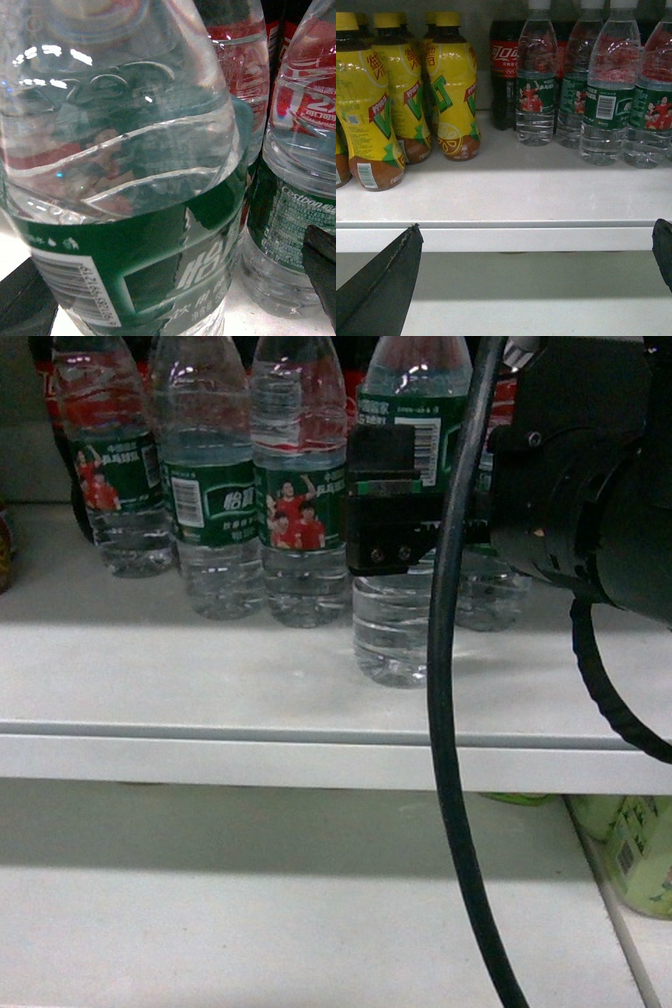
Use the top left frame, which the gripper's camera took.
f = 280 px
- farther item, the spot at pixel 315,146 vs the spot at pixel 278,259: the spot at pixel 278,259
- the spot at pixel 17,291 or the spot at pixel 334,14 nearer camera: the spot at pixel 17,291
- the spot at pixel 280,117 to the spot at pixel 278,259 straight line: 0.08 m
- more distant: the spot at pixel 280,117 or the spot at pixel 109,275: the spot at pixel 280,117
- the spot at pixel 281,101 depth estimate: 0.12 m
